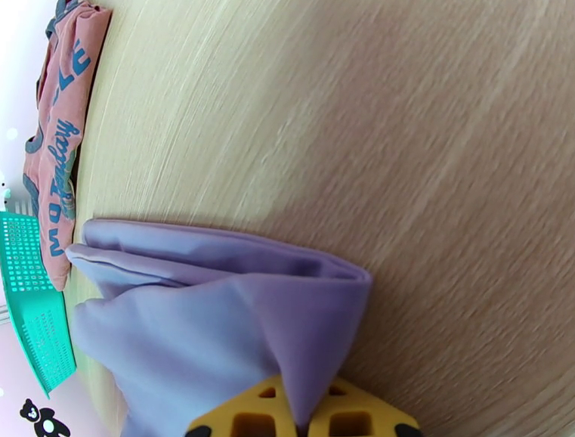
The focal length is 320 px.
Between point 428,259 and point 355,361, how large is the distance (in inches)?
1.44

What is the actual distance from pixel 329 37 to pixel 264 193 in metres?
0.05

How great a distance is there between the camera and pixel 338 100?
0.08m

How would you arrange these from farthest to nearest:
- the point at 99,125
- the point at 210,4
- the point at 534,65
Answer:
1. the point at 99,125
2. the point at 210,4
3. the point at 534,65

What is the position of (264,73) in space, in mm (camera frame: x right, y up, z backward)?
(-7, 44, -89)

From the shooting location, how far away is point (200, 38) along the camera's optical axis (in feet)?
0.35

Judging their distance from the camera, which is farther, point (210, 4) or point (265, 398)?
point (210, 4)

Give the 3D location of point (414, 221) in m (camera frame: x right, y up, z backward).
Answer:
(0.028, 0.000, -0.068)

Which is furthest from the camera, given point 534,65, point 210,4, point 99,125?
point 99,125

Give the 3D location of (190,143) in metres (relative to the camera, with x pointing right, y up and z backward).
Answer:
(-0.037, 0.029, -0.115)

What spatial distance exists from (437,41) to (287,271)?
0.236 ft

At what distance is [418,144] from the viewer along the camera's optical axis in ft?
0.21

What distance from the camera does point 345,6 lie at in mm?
70

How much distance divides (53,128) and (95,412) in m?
0.70

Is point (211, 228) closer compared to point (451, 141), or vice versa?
point (451, 141)

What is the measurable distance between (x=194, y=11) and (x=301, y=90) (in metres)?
0.07

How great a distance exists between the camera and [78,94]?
181mm

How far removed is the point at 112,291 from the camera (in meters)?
0.17

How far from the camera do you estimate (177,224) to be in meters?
0.13

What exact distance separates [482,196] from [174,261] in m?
0.11

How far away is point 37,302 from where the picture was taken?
1.086 feet

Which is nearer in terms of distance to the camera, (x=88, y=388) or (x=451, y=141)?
(x=451, y=141)

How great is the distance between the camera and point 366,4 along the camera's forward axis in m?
0.07
